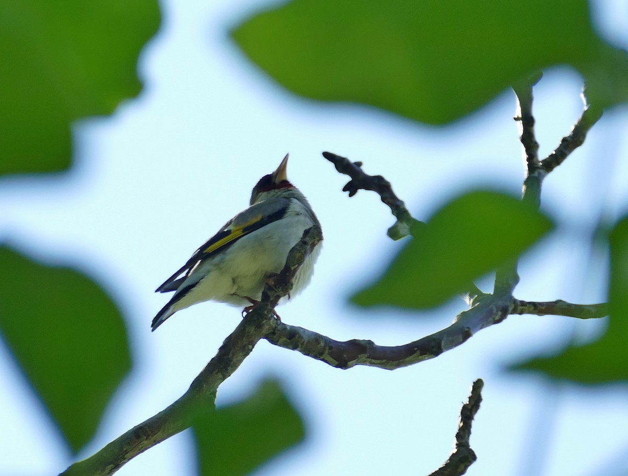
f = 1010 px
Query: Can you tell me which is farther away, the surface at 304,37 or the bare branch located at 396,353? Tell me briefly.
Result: The bare branch located at 396,353 is farther.
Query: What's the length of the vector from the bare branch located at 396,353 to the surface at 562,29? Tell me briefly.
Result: I'd say 10.1 inches.
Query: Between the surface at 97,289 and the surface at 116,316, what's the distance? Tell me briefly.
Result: Somewhere around 0.3 inches.
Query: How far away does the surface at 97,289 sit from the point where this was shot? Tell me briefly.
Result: 9.1 inches, roughly.
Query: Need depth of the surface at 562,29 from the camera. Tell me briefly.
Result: Close to 9.0 inches.
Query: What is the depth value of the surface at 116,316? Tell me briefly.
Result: Roughly 9.1 inches from the viewpoint.
